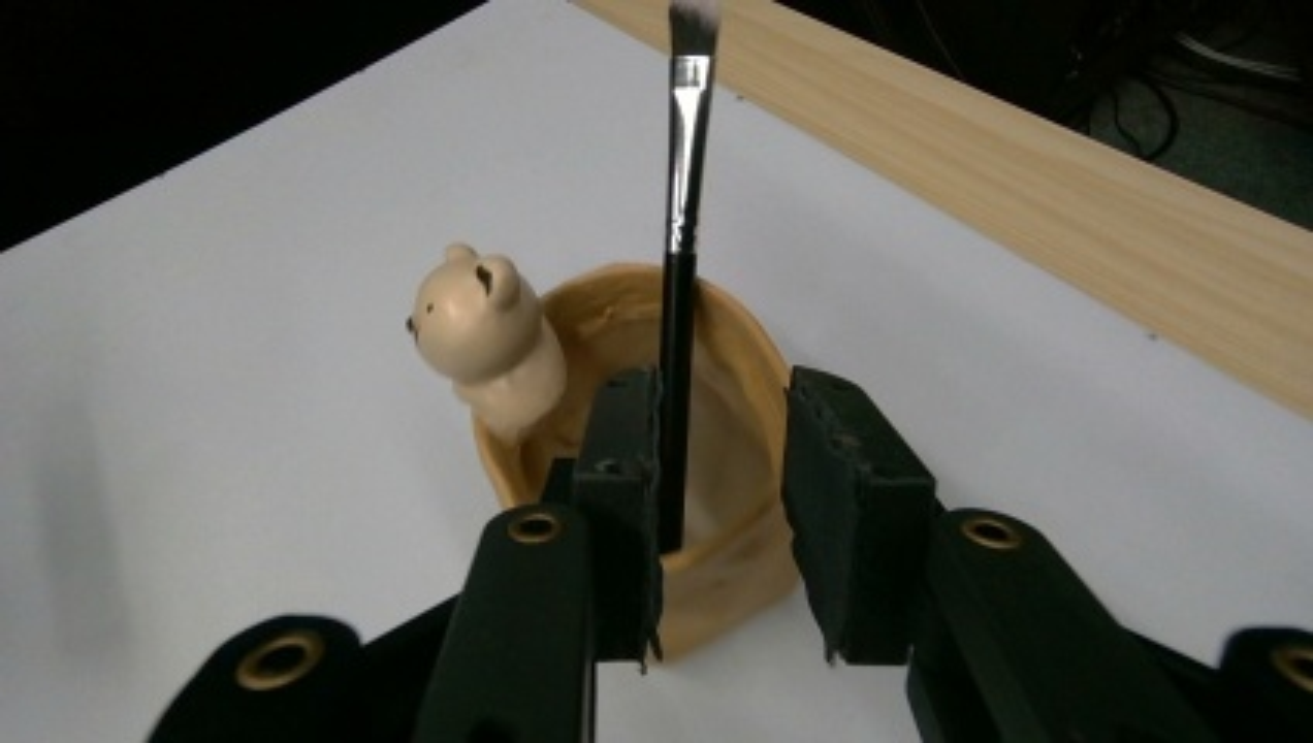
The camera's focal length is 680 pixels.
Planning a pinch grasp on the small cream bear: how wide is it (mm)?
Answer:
24 mm
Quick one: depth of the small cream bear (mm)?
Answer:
130 mm
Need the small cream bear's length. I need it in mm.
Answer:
36 mm
